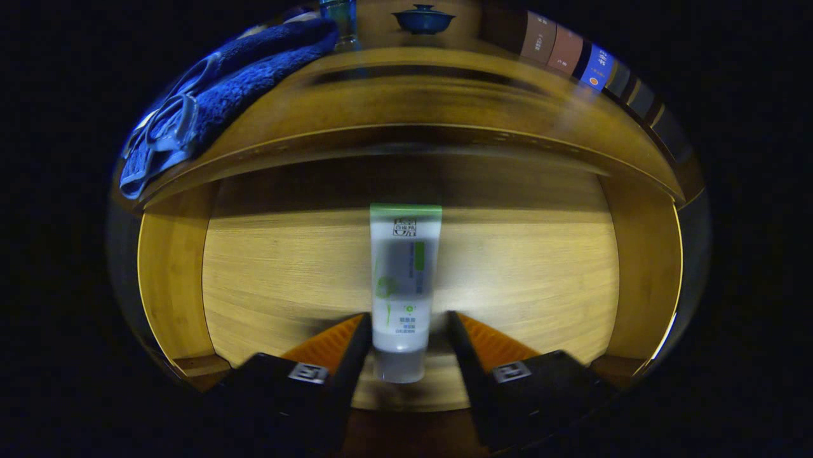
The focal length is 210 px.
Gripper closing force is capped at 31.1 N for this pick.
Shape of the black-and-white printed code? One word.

square

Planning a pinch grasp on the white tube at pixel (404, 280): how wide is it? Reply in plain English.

Probably around 39 millimetres.

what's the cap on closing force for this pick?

The closing force is capped at 31.1 N.

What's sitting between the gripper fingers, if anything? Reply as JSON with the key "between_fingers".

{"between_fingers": "white and green squeeze tube"}

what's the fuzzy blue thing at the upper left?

It's a blue cloth, probably a towel.

